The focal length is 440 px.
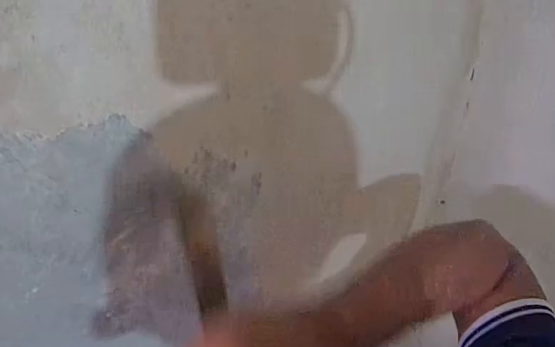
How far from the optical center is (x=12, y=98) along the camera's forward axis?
0.159m

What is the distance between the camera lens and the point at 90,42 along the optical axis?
173mm

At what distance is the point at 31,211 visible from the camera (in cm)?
19.8

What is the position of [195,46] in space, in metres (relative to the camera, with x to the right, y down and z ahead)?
(-0.041, -0.065, 0.218)

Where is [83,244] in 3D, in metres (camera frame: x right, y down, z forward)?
(-0.109, 0.044, 0.236)

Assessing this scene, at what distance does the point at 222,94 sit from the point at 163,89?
1.68 inches

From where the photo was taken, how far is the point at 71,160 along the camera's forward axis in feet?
0.654

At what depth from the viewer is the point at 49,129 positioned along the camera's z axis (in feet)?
0.594

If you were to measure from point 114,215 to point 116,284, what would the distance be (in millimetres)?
66

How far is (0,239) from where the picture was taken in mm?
193

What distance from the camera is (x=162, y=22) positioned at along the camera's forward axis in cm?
19.5

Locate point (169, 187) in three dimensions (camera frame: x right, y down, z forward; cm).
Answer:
(-6.5, 0.8, 26.3)

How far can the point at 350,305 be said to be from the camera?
293 mm

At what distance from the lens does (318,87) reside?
322 mm
